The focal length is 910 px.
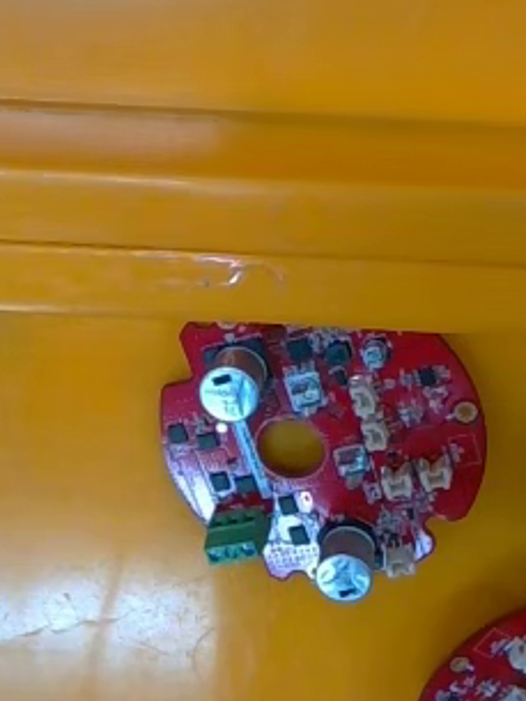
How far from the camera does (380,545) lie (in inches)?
10.37

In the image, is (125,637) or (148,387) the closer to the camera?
(148,387)

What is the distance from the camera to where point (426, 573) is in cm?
28.0

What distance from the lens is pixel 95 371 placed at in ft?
0.85

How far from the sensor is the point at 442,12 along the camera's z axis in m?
0.22

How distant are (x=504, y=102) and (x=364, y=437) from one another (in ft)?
0.31

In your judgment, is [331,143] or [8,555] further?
[8,555]

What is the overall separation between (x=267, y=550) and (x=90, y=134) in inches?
5.25

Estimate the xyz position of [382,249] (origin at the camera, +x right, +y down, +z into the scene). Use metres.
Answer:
(0.024, -0.020, 0.179)

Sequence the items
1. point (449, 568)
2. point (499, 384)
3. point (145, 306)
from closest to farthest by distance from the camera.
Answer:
1. point (145, 306)
2. point (499, 384)
3. point (449, 568)

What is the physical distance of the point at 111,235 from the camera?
0.587 feet

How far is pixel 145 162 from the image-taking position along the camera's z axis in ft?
0.61

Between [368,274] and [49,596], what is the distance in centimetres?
16.6

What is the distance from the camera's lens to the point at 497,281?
0.18 m

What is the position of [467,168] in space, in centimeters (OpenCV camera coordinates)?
(4.3, -3.8, 18.9)

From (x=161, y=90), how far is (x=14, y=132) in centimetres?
4.3

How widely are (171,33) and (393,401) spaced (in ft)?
0.37

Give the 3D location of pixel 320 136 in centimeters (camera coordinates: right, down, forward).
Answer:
(1.4, -5.1, 21.5)

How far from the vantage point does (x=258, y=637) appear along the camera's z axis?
29.1 cm

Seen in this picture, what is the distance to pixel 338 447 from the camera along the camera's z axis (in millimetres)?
254

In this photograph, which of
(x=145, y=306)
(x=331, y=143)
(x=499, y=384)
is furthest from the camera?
(x=499, y=384)

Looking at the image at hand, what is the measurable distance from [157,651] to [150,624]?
0.01 m

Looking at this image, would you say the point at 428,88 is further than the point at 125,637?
No
